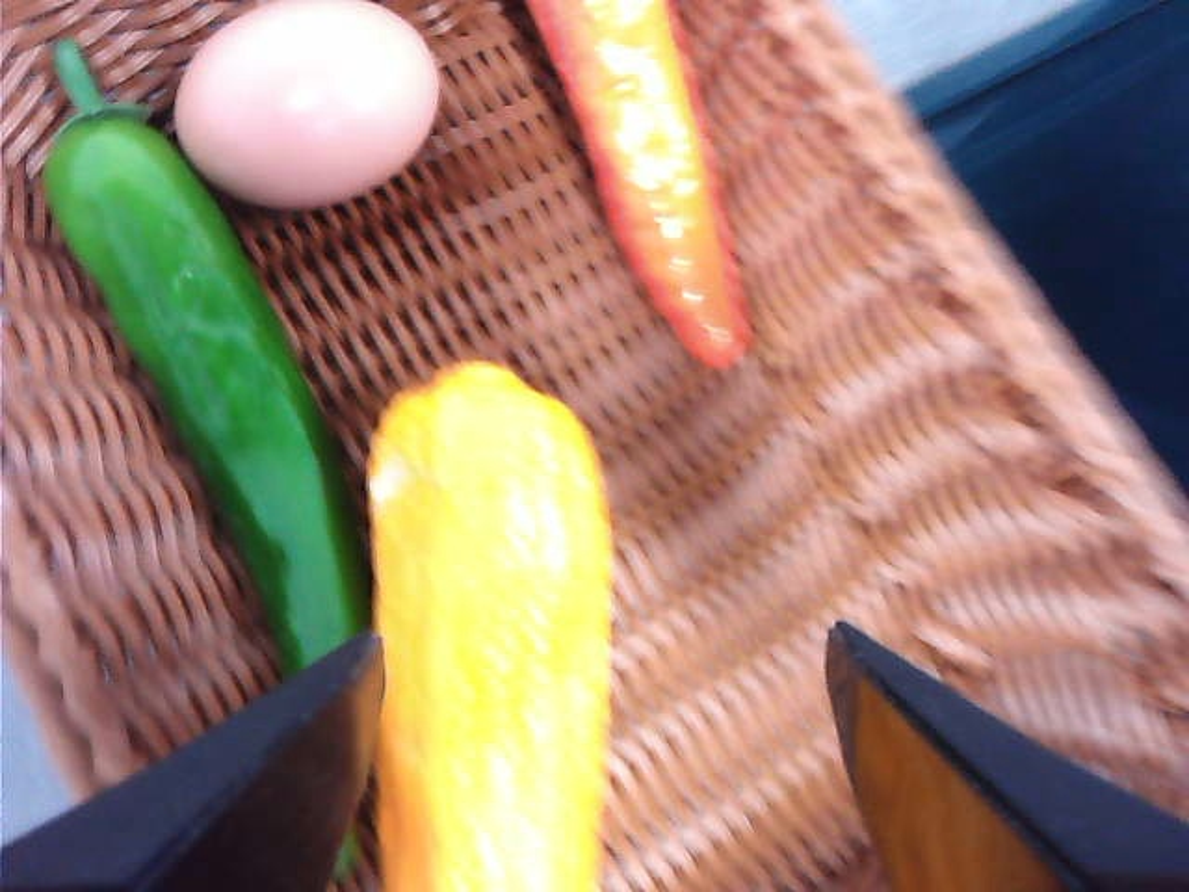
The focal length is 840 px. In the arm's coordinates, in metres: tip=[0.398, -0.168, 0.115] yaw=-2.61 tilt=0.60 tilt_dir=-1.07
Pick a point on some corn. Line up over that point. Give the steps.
Corn: pixel (493, 612)
Spot straight below the gripper: (610, 652)
Offset right in the picture ~ -0.022 m
Offset up in the picture ~ 0.007 m
Picture right, in the arm's axes = (cos(yaw), sin(yaw)) = (cos(-2.61), sin(-2.61)) = (-0.862, -0.507)
Picture up, in the arm's axes = (-sin(yaw), cos(yaw)) = (0.507, -0.862)
Move = offset right * picture right + offset up * picture up = -0.022 * (-0.862, -0.507) + 0.007 * (0.507, -0.862) = (0.023, 0.005) m
Goal = tip + move = (0.398, -0.168) + (0.023, 0.005) = (0.421, -0.163) m
Length of the move = sqrt(0.023**2 + 0.005**2) = 0.024 m
Lined up already (within 0.02 m)? 0.024 >= 0.02, so no
